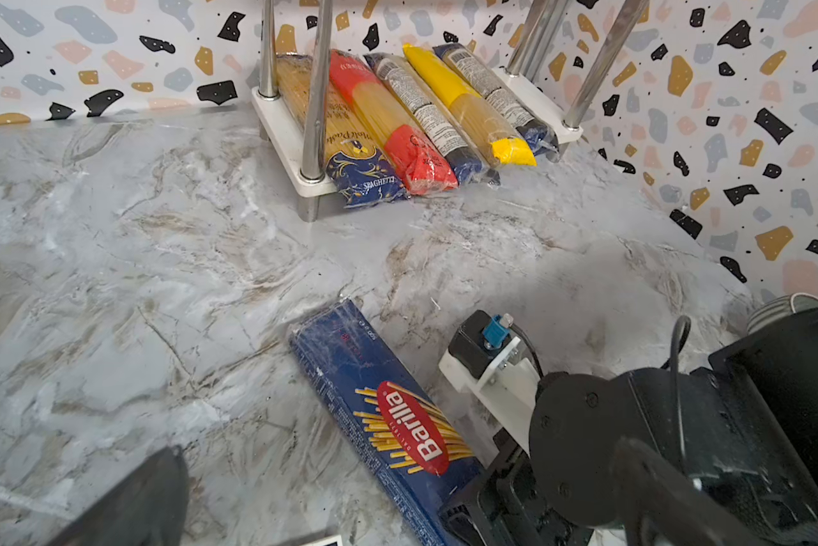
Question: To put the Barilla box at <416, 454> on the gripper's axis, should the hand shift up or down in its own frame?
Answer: down

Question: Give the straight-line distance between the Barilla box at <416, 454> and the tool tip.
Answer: 280 mm

